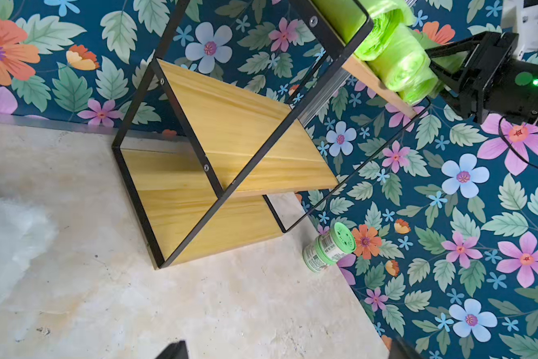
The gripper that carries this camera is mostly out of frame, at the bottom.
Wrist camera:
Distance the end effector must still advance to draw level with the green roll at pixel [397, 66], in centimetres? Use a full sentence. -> Projected onto the approach axis, the distance from the fingertips to the green roll at pixel [397, 66] comes to 23.2 cm.
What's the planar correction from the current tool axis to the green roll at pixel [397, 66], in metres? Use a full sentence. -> To center the green roll at pixel [397, 66] on the tool axis, the gripper moves 0.102 m to the right and 0.078 m up.
